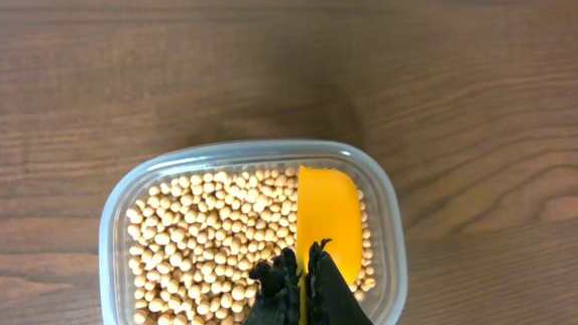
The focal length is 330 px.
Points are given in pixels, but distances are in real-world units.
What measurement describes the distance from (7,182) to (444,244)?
1.079 ft

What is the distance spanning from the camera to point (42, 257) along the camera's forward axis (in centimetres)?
23.0

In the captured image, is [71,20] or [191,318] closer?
[191,318]

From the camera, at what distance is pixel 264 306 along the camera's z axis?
70mm

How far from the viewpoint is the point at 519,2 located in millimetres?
292

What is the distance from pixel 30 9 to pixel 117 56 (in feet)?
0.25

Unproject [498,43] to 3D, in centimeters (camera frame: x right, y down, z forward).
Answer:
(18.6, -10.5, 28.4)

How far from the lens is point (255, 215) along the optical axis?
0.668ft

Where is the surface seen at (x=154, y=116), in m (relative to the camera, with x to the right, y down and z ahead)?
(-0.102, -0.035, 0.251)

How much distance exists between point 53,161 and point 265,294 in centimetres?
23.6

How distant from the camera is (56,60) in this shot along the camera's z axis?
0.25 meters

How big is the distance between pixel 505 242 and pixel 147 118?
0.982 feet

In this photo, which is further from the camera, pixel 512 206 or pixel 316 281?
pixel 512 206

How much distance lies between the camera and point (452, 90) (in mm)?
274

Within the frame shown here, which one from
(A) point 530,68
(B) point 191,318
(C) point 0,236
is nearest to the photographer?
(B) point 191,318

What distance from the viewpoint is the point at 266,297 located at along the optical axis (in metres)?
0.07

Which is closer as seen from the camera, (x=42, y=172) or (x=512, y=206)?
(x=42, y=172)

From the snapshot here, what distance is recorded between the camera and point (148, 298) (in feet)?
0.58

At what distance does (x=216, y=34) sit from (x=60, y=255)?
0.20 metres

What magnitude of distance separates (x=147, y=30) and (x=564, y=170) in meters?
0.36

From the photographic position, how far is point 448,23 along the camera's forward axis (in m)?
0.28

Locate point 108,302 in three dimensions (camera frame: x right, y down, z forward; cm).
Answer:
(-9.1, 7.0, 16.4)

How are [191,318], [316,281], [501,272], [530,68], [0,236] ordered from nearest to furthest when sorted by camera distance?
[316,281]
[191,318]
[0,236]
[501,272]
[530,68]
